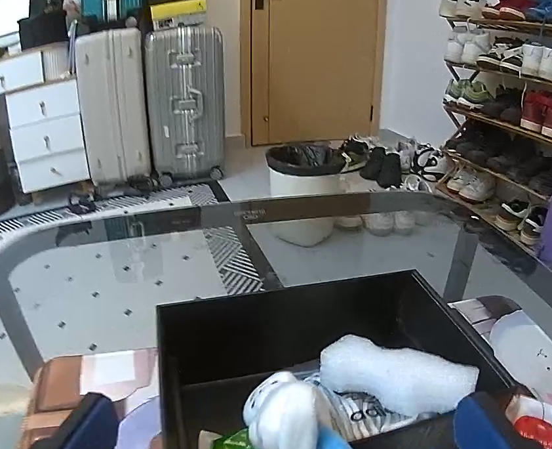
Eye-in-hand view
Query: Tell me the distance between the surface at 23,146 and the surface at 122,417. Give it in feet. Round it.
Result: 6 ft.
Query: Depth order question: does the surface at 20,45 come after the surface at 122,417 going away from the camera?
Result: Yep.
Query: Tell me the distance from the viewpoint to the surface at 10,138. Give it in feet. Round it.
Result: 6 ft.
